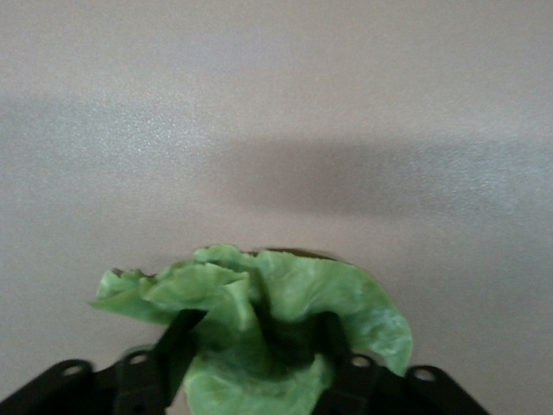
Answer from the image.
Could you estimate how far point (374, 124) is from the camera (centimeters)? Round it. 14
Give the pixel coordinates of the leaf. If it isn't there, say "n/a". (294, 289)
